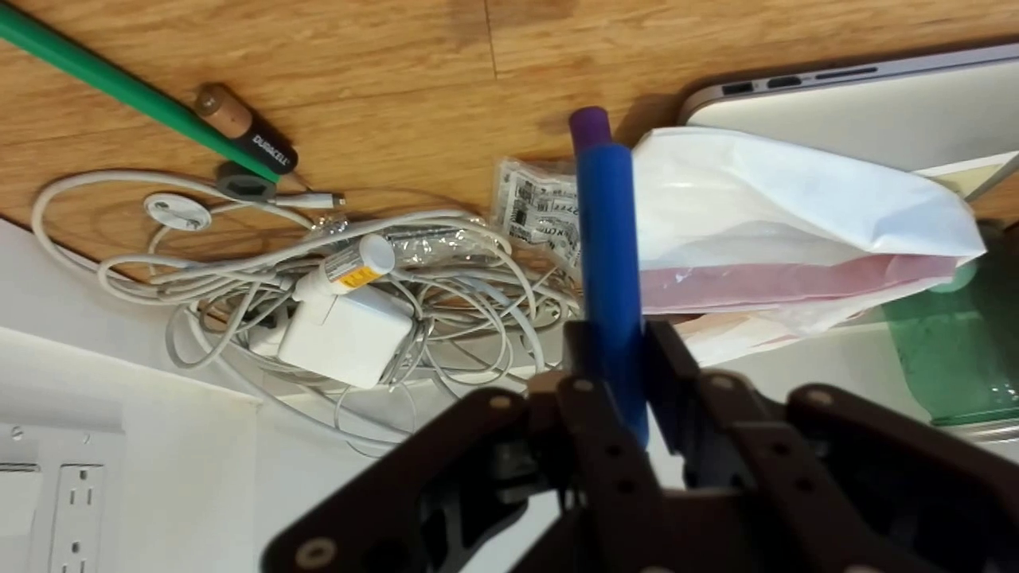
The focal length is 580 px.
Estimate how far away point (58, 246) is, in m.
0.331
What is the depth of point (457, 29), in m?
0.210
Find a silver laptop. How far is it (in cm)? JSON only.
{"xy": [914, 114], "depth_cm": 27.1}
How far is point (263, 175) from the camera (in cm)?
26.6
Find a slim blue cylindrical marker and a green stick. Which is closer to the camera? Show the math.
Slim blue cylindrical marker: pixel (610, 273), depth: about 16.4 cm
Green stick: pixel (26, 33), depth: about 18.7 cm
Compare the depths: 16.4 < 18.7
Answer: slim blue cylindrical marker
